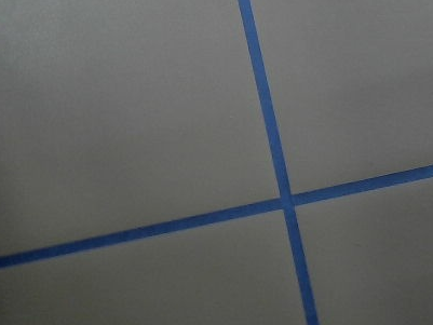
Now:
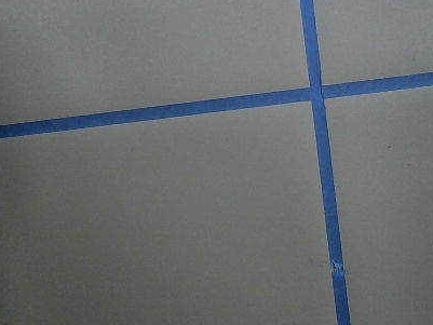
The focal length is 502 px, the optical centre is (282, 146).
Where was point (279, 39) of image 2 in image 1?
[248, 156]
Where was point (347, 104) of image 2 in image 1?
[315, 209]
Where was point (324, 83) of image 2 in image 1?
[293, 192]
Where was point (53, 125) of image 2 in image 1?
[50, 252]
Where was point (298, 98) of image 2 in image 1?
[270, 208]
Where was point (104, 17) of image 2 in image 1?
[90, 150]
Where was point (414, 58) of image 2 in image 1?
[371, 163]
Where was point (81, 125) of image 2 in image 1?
[75, 250]
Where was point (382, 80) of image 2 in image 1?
[345, 185]
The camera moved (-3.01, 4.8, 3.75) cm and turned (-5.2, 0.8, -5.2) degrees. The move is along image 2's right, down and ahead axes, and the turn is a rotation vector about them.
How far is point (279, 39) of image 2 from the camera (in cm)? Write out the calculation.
Same point in image 1: (248, 156)
Lens distortion: small
With the camera's turn undone = (248, 156) rotated by (5.2, -0.8, 5.2) degrees = (242, 107)
Parallax in y = 107 - 39 = 68 px
Pixels from centre = 107 - 146 = -39 px
Depth = (focal length · move down - pixels from centre · move ahead) / parallax = (502 · 4.8 - (-39) · 3.75) / 68 = (2409.6 - (-146.25)) / 68 = 2555.85 / 68 = 37.6 cm
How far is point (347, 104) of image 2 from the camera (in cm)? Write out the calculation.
Same point in image 1: (315, 209)
Lens distortion: small
With the camera's turn undone = (315, 209) rotated by (5.2, -0.8, 5.2) degrees = (304, 166)
Parallax in y = 166 - 104 = 62 px
Pixels from centre = 166 - 146 = 20 px
Depth = (focal length · move down - pixels from centre · move ahead) / parallax = (502 · 4.8 - 20 · 3.75) / 62 = (2409.6 - 75) / 62 = 2334.6 / 62 = 37.7 cm
